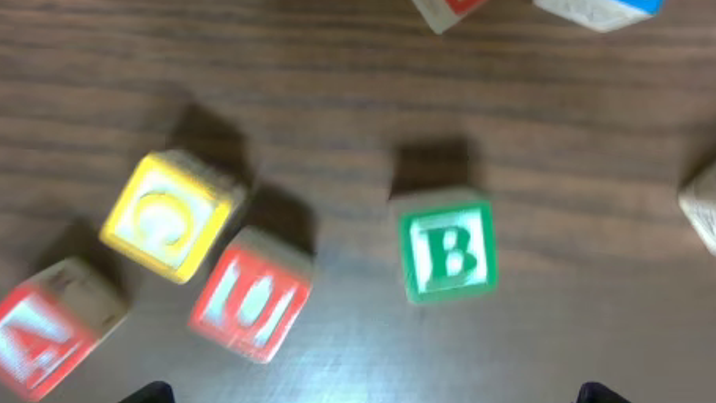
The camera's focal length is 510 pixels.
Work out how far pixel [225, 331] is from the camera's viewpoint. I need it in inches. Tell me briefly.
6.4 inches or so.
In this picture, how far from the camera is pixel [233, 103]? I need it in inches. Tell me briefly.
Close to 7.1 inches.
What's the range from the camera to pixel [538, 350]? I need it in inches. Tell me briefly.
7.9 inches, roughly.
Estimate, in the real 3D scene, the distance from pixel [233, 103] to pixel [44, 90]. I need it in inches. Tell me briefly.
That's roughly 2.5 inches.
What's the depth of pixel [82, 317] in this frame? I need it in inches. Tell me briefly.
It's about 6.5 inches away.
distance pixel [362, 292] and pixel [82, 317]
I need it in inches. Tell me briefly.
Looks like 3.8 inches.
Give the depth of pixel [44, 90] relative to the camera. I need it in inches. Tell me briefly.
Looks like 7.0 inches.
How far into the scene is pixel [362, 292], counting from the camera? I need it in inches. Tell me briefly.
It's roughly 7.6 inches from the lens.
